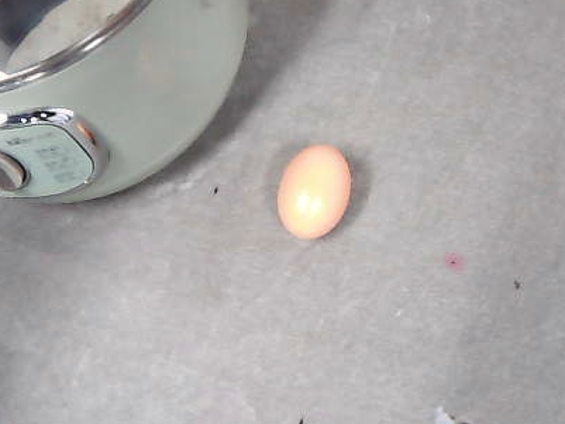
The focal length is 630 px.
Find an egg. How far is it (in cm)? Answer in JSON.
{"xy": [314, 188], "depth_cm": 37.3}
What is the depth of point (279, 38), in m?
0.450
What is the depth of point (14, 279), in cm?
43.6
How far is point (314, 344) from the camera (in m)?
0.384
